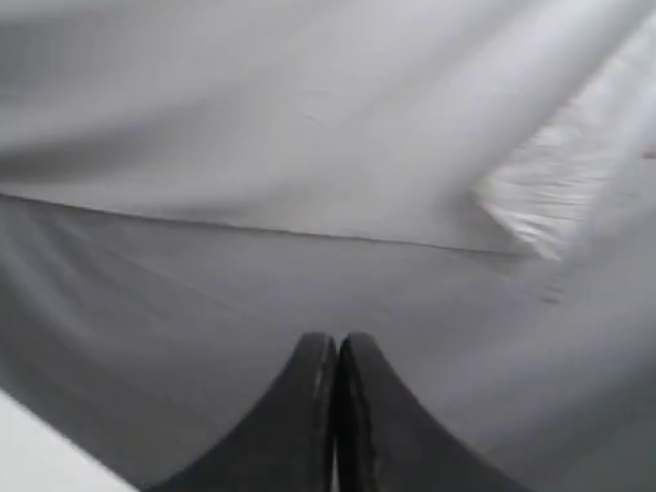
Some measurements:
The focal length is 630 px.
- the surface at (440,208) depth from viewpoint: 39.7 in
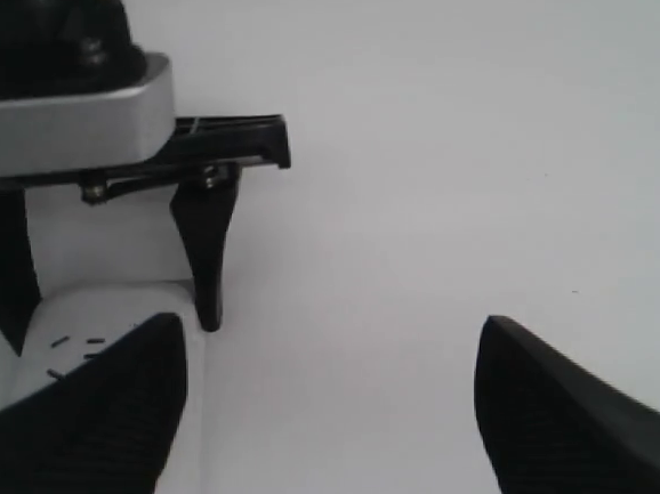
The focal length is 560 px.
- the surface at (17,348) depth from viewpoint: 9.5 in
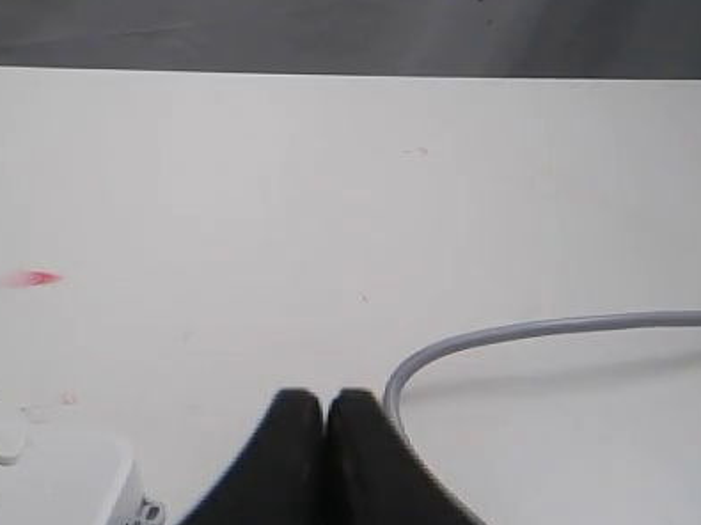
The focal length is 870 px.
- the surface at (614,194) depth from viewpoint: 21.3 in
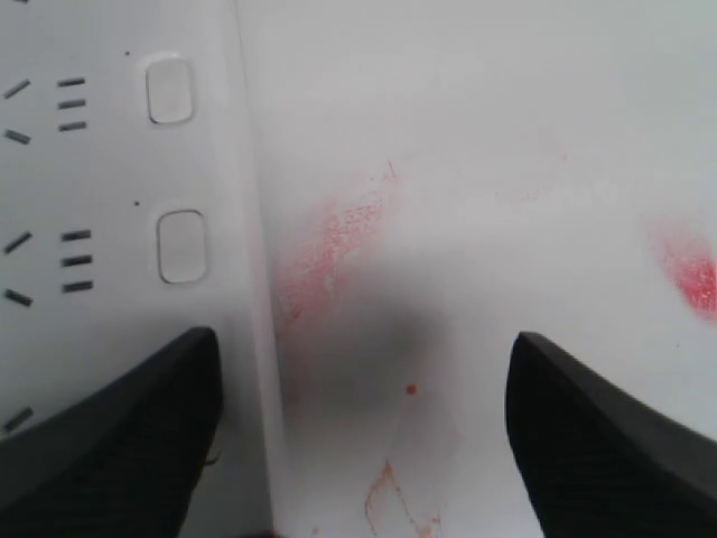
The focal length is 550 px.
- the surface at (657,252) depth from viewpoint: 6.2 in
